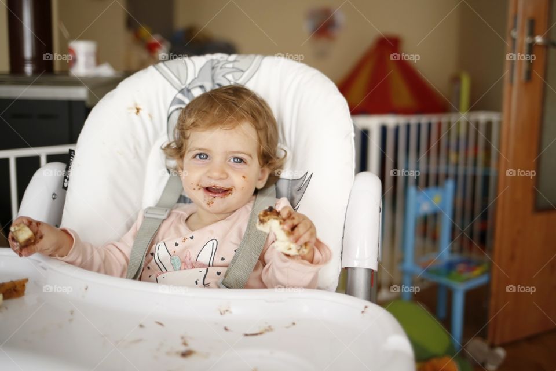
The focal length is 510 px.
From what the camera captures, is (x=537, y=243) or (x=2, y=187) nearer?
(x=2, y=187)

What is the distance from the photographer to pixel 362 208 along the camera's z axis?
2.87 ft

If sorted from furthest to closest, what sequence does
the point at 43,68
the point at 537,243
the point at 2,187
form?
the point at 537,243, the point at 43,68, the point at 2,187

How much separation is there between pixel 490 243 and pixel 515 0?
1567 mm

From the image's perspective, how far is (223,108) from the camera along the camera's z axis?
3.26ft

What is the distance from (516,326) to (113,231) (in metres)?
1.71

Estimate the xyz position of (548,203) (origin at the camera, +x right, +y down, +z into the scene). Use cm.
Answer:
(113, 7, 212)

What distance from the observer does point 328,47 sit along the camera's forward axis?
4.16 m

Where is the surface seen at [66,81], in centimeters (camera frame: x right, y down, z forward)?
(-60, -29, 144)

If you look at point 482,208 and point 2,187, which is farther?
point 482,208

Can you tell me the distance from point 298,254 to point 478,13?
13.4ft

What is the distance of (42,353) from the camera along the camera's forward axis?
2.09 ft

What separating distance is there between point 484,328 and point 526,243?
0.38 m

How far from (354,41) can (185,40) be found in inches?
62.9

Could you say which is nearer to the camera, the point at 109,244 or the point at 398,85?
the point at 109,244

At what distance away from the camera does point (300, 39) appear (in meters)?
4.00

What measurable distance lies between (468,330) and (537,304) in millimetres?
305

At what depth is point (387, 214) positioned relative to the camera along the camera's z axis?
327 cm

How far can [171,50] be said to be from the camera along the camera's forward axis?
3.06m

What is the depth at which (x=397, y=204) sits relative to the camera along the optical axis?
2586 millimetres

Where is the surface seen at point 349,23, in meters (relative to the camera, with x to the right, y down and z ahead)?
(0.59, -1.34, 4.22)

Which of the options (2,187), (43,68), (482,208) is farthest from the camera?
(482,208)

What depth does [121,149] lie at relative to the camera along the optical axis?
1060 millimetres
